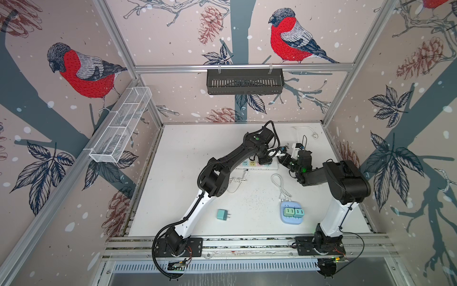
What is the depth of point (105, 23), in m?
0.76
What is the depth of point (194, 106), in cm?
116.9
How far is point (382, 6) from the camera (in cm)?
74.5
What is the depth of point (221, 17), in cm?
79.8
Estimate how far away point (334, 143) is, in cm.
116.7
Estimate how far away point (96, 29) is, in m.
0.73
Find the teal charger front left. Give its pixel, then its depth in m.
(222, 214), 0.818 m
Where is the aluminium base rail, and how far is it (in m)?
(282, 247), 0.758 m
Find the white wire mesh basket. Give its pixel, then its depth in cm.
(109, 149), 70.9 cm
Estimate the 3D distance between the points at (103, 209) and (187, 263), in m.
0.44
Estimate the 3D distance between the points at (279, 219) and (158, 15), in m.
1.09
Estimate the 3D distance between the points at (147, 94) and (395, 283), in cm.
136.1
